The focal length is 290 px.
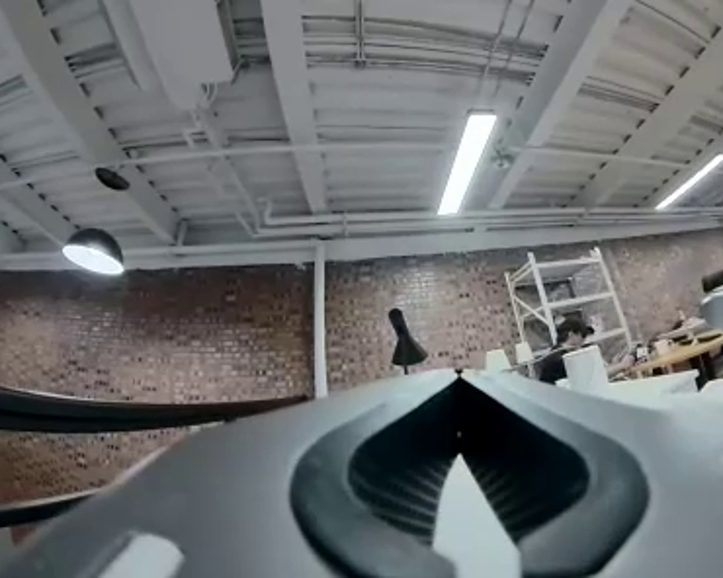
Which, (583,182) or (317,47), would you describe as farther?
(583,182)

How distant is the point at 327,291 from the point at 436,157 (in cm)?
184.1

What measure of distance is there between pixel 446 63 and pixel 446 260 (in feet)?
7.175

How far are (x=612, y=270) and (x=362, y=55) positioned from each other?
13.354ft

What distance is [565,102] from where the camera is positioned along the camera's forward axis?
1516 mm

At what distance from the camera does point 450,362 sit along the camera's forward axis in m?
2.999

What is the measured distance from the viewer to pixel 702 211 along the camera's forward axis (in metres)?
2.670

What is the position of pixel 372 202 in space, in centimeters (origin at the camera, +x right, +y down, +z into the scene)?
(9.9, -99.6, 334.8)

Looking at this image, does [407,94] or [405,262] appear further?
[405,262]

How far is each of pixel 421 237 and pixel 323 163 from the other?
1.437 meters

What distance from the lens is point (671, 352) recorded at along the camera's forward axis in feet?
4.206

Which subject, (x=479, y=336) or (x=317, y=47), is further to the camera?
(x=479, y=336)

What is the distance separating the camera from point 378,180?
9.767 feet

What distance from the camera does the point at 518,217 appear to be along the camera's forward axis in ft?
10.206

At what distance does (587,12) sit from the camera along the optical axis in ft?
3.089

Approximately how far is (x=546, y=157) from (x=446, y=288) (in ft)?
6.186

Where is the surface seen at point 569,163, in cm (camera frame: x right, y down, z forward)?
(235.8, -141.7, 261.7)

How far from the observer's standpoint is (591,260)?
260.2 centimetres

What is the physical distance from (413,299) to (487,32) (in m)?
2.633

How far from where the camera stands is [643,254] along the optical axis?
3161 mm

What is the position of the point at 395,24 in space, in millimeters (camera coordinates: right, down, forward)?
(112, -1673, 1434)
